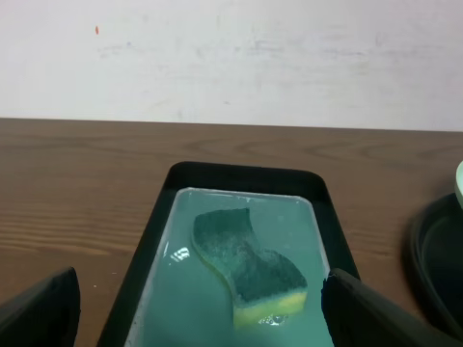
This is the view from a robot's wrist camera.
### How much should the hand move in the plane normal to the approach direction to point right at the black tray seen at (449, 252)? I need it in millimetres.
260 to the right, 145 down

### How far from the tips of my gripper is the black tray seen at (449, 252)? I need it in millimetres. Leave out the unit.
351

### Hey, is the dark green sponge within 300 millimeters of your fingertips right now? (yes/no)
yes

